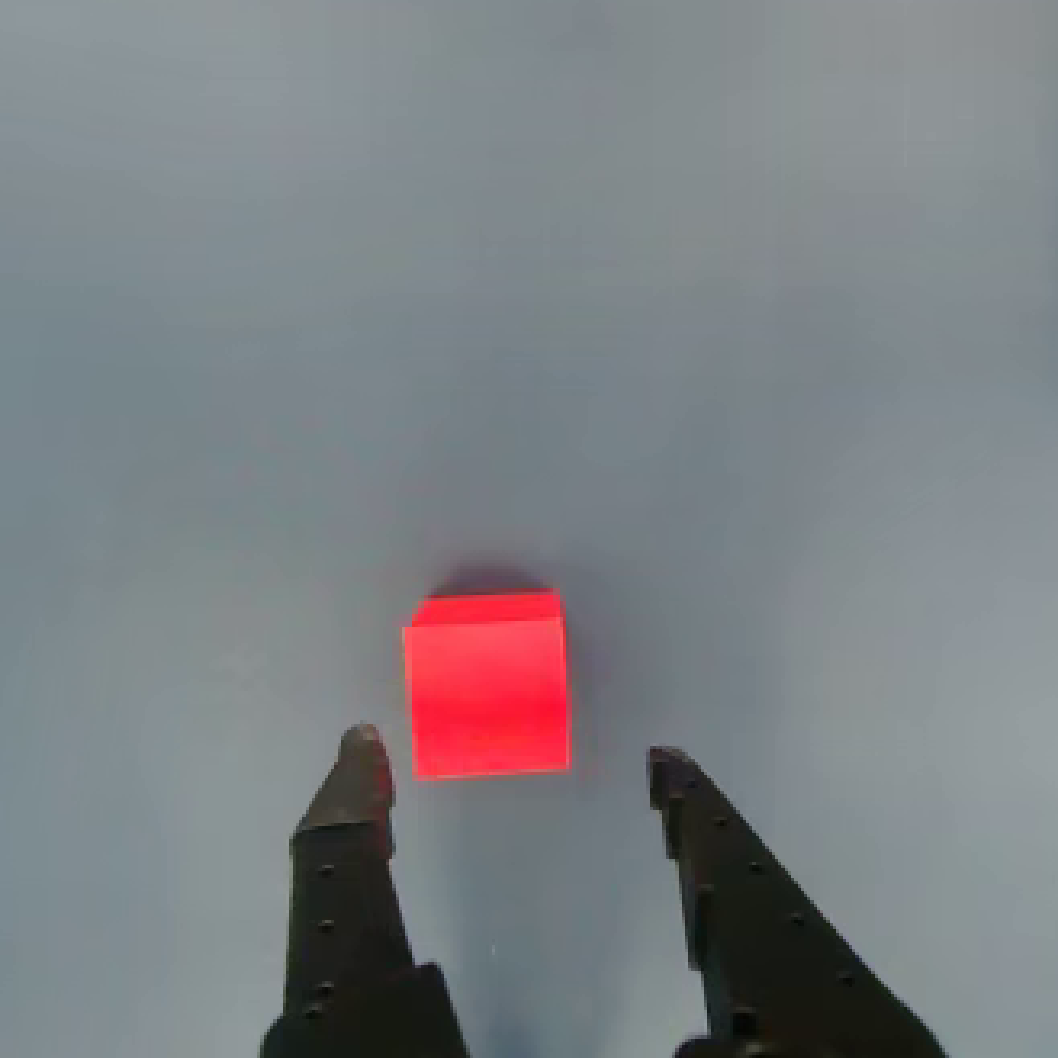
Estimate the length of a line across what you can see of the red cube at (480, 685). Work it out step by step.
Physical span ≈ 3.1 cm
Edges: (406, 691), (566, 680)
Span in pixels = √((566 - 406)² + (691 - 680)²) = 160 px
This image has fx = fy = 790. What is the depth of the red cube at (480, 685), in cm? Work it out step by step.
Distance = focal length × physical span / span in pixels = 790 × 3.1 / 160 = 15.3 cm
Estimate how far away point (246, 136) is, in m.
0.17
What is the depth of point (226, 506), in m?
0.18
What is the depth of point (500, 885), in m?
0.19
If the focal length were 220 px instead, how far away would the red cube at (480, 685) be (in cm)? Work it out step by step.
Distance = focal length × physical span / span in pixels = 220 × 3.1 / 160 = 4.3 cm
